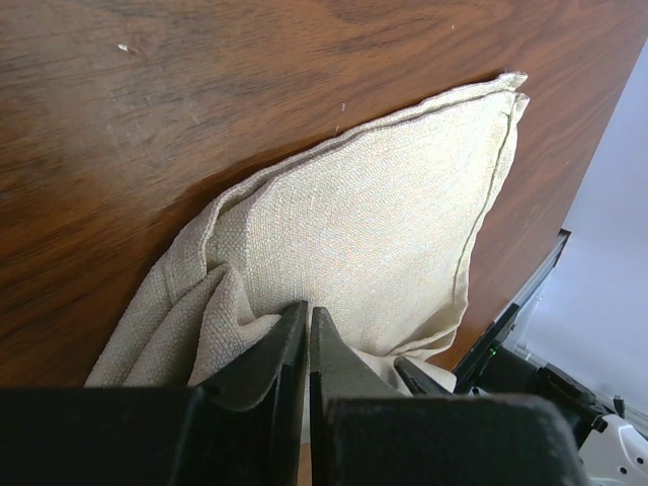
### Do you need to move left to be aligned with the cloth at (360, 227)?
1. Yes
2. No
2

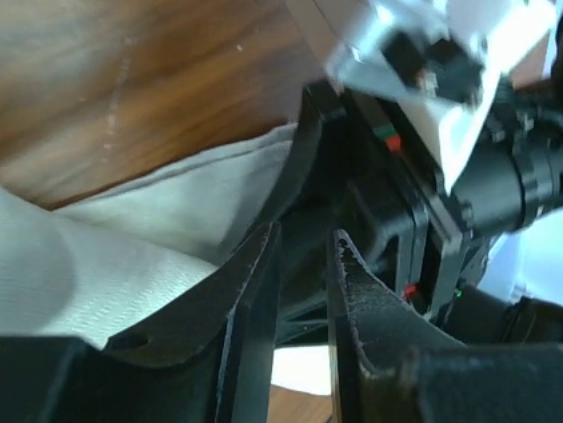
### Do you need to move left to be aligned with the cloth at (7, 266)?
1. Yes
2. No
1

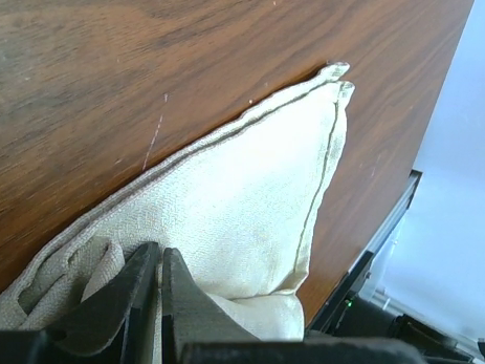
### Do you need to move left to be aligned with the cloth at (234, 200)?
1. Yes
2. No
2

